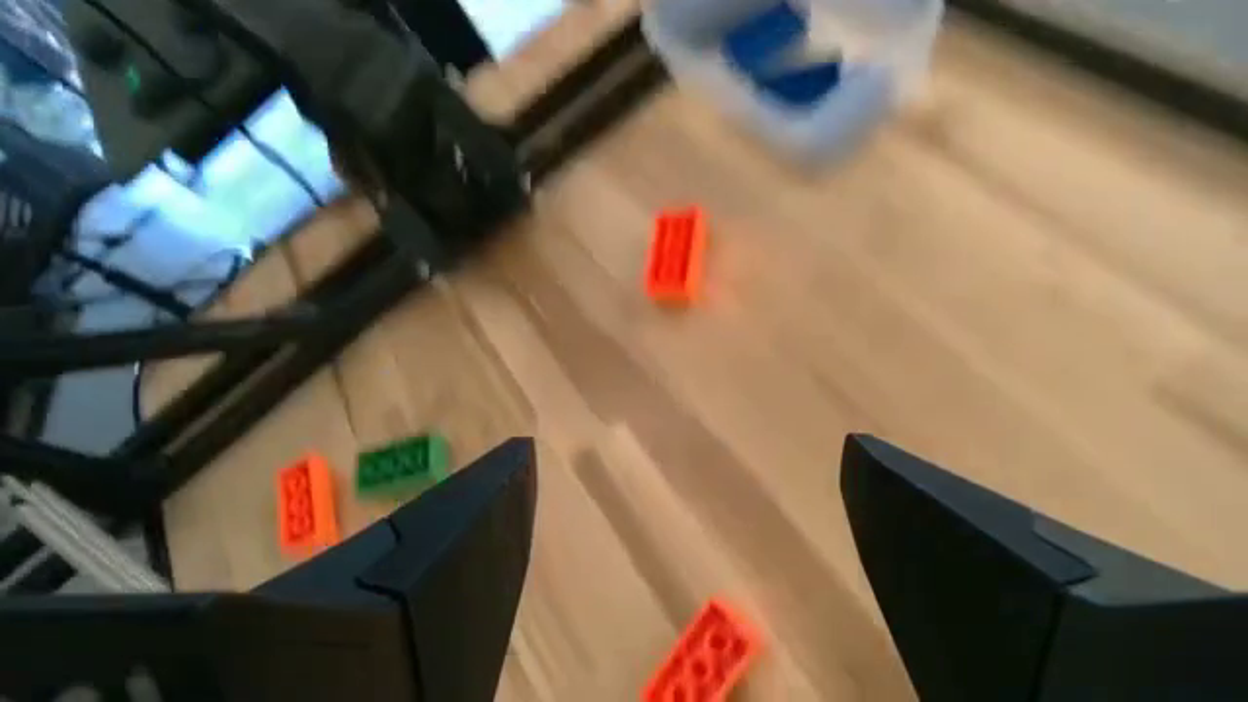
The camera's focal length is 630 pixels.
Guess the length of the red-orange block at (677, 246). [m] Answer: 0.069 meters
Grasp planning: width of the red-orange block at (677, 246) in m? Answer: 0.037 meters
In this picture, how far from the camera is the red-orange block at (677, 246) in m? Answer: 0.436 meters
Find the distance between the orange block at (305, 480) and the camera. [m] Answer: 0.462 meters
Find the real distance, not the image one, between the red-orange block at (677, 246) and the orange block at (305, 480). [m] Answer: 0.320 meters
